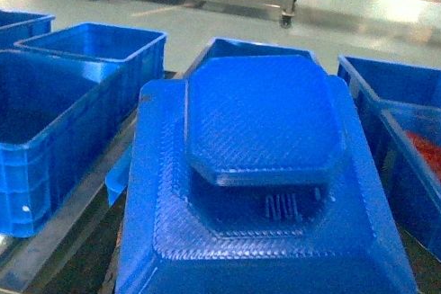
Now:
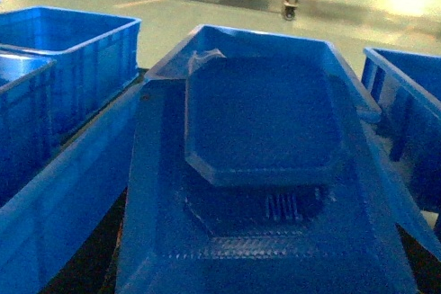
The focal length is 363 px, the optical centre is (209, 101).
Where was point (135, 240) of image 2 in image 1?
on the gripper
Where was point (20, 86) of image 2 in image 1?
[107, 83]
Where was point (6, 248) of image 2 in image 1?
hidden
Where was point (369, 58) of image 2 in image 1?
[341, 65]
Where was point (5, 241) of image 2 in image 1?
hidden
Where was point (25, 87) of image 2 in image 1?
[109, 83]
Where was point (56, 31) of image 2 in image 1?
[100, 41]
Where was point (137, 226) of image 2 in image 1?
on the gripper
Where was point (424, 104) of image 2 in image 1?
[367, 96]
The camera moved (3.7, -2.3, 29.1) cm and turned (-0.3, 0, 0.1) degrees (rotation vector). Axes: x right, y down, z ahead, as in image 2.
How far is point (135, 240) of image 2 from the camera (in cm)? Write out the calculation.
In image 1: it moves with the camera, so can't triangulate
Estimated depth ≈ 6.1 cm
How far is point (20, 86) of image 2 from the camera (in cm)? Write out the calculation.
In image 1: (107, 83)
Lens distortion: small
Corrected for the turn = (107, 83) rotated by (0.3, 0, -0.1) degrees = (107, 81)
Shift in x = 107 - 20 = 87 px
Pixels from centre = 107 - 209 = -102 px
Depth = (focal length × move right - pixels from centre × move ahead) / shift = (363 × 3.7 - (-102) × 29.1) / 87 = (1343.1 - (-2968.2)) / 87 = 4311.3 / 87 = 49.6 cm
